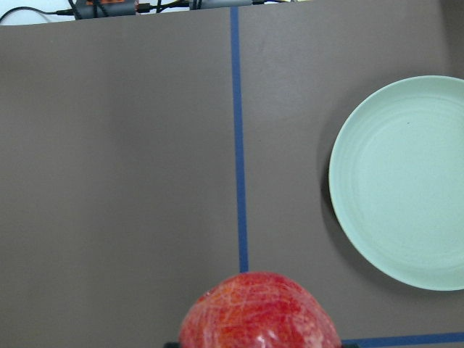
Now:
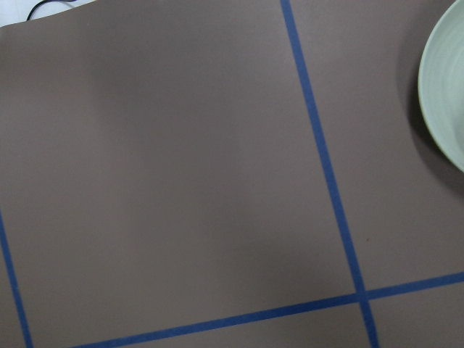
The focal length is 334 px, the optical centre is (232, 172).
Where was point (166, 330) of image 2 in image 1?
out of view
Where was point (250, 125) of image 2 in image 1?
[181, 163]
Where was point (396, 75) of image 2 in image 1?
[317, 148]
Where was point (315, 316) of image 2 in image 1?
out of view
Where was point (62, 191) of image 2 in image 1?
out of view
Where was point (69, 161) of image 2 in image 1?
out of view
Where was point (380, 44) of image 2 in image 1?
[309, 117]
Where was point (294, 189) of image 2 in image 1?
[209, 231]
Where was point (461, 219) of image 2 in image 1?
[349, 287]
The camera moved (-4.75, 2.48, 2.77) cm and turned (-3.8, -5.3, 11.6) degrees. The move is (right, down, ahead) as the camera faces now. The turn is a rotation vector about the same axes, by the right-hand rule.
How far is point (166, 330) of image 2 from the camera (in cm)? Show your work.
Match in image 1: out of view, so can't triangulate
Depth: about 38.0 cm
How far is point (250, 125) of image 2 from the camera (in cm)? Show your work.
Match in image 1: (181, 163)
Lens distortion: small
With the camera's turn undone = (181, 163) rotated by (3.8, 5.3, -11.6) degrees = (209, 148)
Parallax in x = 209 - 250 = -41 px
Pixels from centre = 209 - 232 = -23 px
Depth = (focal length * move right - pixels from centre * move ahead) / parallax = (334 * (-4.75) - (-23) * 2.77) / (-41) = (-1586.5 - (-63.71)) / (-41) = -1522.79 / (-41) = 37.1 cm
